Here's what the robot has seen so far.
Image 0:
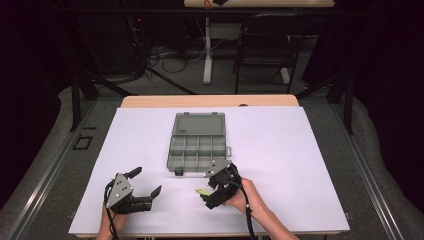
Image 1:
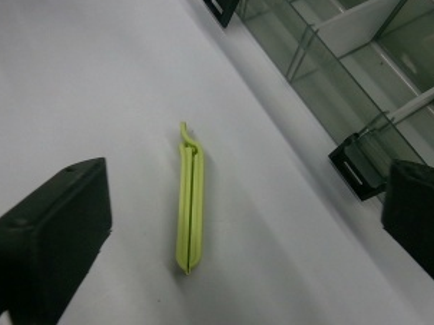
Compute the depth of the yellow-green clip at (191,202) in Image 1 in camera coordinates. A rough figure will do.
5 inches

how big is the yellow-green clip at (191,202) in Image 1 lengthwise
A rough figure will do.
2 inches

